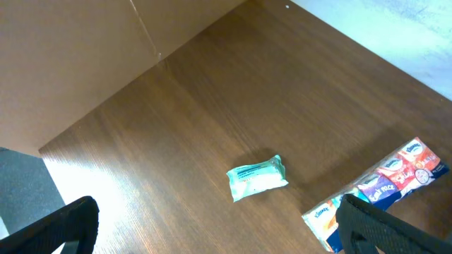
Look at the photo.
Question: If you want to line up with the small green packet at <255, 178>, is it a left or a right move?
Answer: right

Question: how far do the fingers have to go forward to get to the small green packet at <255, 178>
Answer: 29.0 cm

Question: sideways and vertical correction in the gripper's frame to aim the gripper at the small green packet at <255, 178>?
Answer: right 5.6 cm and down 21.6 cm

